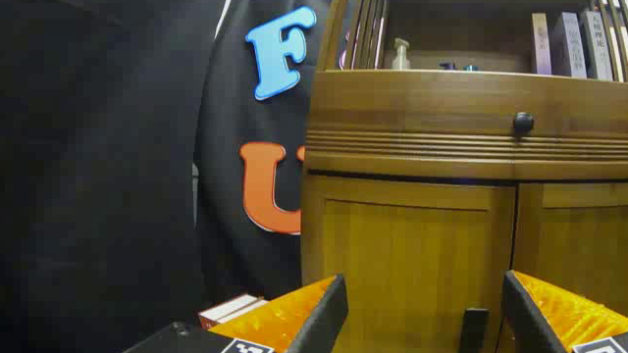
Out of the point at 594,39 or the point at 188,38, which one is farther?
the point at 188,38

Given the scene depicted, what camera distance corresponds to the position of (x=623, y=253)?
25.4 centimetres

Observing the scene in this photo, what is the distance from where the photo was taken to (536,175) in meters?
0.292

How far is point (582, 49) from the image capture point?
0.400 meters

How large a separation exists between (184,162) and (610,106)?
98.5cm

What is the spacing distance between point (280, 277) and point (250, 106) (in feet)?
1.881

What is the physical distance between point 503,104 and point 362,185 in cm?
20.1

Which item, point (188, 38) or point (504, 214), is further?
point (188, 38)

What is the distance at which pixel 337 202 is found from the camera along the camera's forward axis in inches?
14.85

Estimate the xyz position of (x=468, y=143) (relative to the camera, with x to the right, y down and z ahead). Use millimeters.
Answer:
(173, -41, 320)

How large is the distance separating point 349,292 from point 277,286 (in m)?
0.598

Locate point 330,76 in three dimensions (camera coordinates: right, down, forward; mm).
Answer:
(15, -139, 376)

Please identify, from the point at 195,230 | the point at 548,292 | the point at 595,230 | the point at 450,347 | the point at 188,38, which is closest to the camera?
the point at 548,292

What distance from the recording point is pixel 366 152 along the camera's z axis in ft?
1.179

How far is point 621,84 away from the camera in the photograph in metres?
0.238

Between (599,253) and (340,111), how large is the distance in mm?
399

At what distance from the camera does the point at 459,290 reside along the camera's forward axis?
13.41 inches

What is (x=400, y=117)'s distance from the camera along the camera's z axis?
34.6 cm

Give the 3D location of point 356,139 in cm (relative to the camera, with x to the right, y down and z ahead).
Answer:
(5.0, -4.9, 36.3)

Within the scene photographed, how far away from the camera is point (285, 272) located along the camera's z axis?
0.907 meters

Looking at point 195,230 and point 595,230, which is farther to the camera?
point 195,230

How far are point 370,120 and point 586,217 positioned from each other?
1.005 feet

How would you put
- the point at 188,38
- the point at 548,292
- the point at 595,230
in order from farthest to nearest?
the point at 188,38 → the point at 595,230 → the point at 548,292
